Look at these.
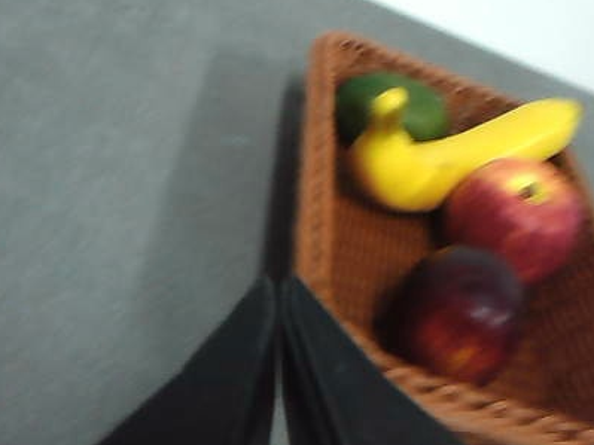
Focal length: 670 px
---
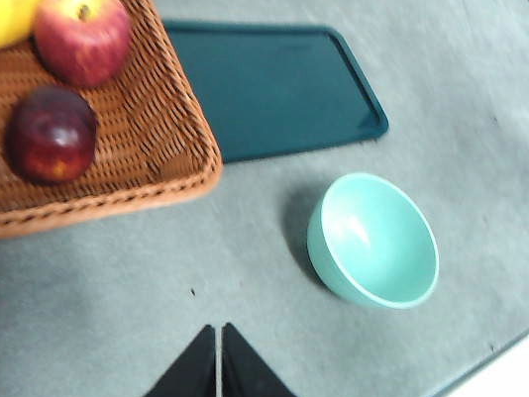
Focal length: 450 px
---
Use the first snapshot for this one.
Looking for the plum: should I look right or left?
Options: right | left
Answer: right
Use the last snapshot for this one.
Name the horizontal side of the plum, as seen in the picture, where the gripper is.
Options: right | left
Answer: right
